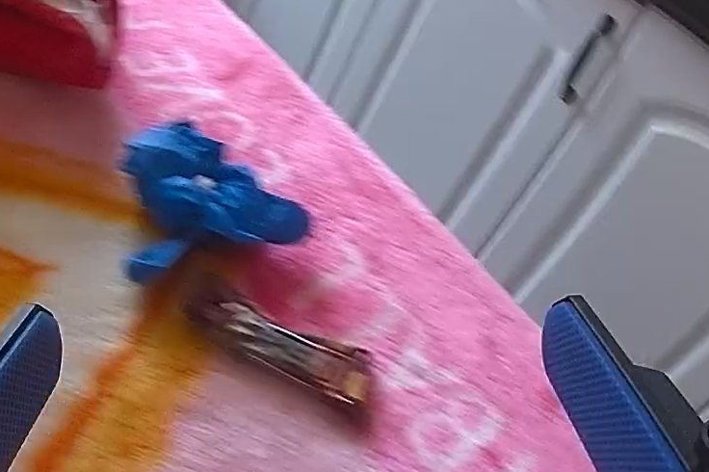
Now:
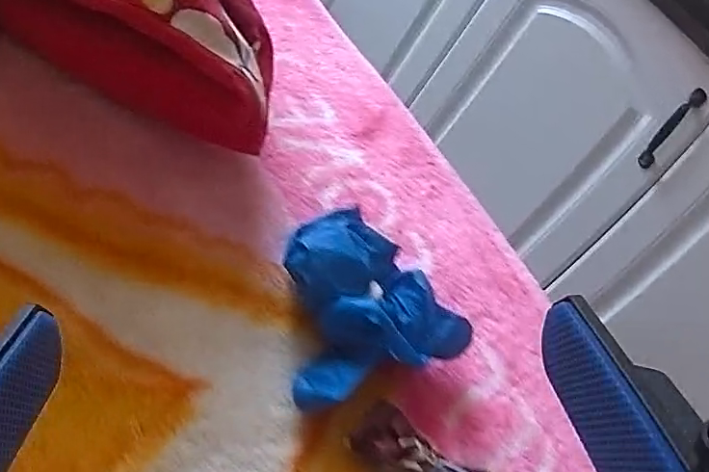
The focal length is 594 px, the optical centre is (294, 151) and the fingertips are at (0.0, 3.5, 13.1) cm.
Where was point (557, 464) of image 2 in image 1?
[427, 346]
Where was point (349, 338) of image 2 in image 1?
[178, 223]
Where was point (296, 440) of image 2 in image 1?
[135, 312]
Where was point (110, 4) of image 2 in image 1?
out of view
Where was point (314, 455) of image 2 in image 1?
[153, 325]
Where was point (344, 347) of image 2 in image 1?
[177, 231]
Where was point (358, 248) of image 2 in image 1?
[184, 146]
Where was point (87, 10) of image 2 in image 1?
out of view
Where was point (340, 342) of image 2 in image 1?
[173, 228]
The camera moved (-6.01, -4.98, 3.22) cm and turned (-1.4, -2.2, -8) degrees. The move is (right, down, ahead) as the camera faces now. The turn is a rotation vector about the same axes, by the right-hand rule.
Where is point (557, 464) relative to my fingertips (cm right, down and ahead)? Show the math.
Match in image 1: (427, 346)
Lens distortion: too large to triangulate
Depth ≈ 21.9 cm
Right of the camera ≈ 11.7 cm
Down from the camera ≈ 14.0 cm
From the fingertips = (right, down, depth) − fingertips = (11.7, 14.0, 21.9) − (0.0, 3.5, 13.1) = (11.7, 10.5, 8.8) cm
Would the fingertips close on that exact spot? no
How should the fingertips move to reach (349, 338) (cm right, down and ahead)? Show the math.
Match in image 1: (178, 223)
Lens distortion: small
With the camera's turn undone = (178, 223) rotated by (1.4, 2.2, 8) degrees = (194, 193)
Parallax in x = 194 − 349 = -155 px
Pixels from centre = 194 − 294 = -100 px
Depth = (focal length × move right − pixels from centre × move ahead) / parallax = (594 × (-6.01) − (-100) × 3.22) / (-155) = (-3569.94 − (-322)) / (-155) = -3247.94 / (-155) = 21.0 cm
Right of the camera ≈ 2.0 cm
Down from the camera ≈ 6.9 cm
From the fingertips = (right, down, depth) − fingertips = (2.0, 6.9, 21.0) − (0.0, 3.5, 13.1) = (2.0, 3.4, 7.9) cm
Would the fingertips close on that exact spot? no
